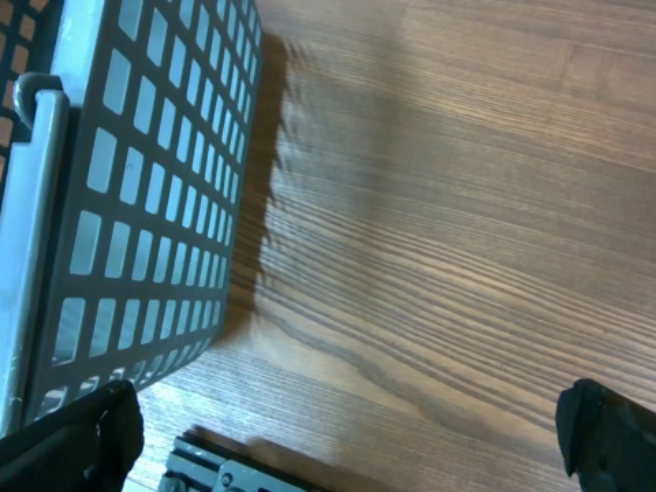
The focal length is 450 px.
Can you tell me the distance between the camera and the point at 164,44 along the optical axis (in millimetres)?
233

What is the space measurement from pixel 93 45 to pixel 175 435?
351mm

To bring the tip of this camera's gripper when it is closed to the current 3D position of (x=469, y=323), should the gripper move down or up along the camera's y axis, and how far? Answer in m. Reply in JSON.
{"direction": "down", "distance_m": 0.034}

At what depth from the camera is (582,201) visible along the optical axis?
0.382 metres

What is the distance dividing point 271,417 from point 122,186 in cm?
26.8

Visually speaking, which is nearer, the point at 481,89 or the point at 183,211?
the point at 183,211

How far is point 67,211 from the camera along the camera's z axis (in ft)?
0.577

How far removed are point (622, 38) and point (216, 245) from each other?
1.364 ft

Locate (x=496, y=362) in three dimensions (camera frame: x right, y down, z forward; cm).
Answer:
(14.6, 10.1, 37.5)

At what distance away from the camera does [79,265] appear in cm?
18.9

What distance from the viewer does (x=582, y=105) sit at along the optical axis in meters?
0.395

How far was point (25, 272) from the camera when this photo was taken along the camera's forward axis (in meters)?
0.164

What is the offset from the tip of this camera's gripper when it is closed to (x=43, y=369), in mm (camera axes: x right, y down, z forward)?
(-113, 13, 78)

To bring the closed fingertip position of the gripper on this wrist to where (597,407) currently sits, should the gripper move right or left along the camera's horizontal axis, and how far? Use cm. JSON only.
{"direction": "right", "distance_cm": 4.7}

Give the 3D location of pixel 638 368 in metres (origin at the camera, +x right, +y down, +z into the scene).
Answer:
(0.261, 0.103, 0.353)

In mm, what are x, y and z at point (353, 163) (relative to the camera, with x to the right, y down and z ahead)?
(25, -79, 425)

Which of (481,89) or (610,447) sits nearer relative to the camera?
(610,447)

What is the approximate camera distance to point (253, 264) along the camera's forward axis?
427mm

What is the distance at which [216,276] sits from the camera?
0.372m

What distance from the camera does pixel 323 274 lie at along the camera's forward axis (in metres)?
0.414

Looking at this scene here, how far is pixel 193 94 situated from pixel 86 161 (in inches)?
4.25

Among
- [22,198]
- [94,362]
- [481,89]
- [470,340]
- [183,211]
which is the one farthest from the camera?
[481,89]

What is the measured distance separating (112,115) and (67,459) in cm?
15.9

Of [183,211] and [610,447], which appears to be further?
[183,211]

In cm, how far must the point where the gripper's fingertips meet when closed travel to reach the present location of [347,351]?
31.1

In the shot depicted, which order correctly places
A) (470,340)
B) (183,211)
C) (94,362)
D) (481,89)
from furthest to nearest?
(481,89), (470,340), (183,211), (94,362)

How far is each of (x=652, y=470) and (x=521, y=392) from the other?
13.16 inches
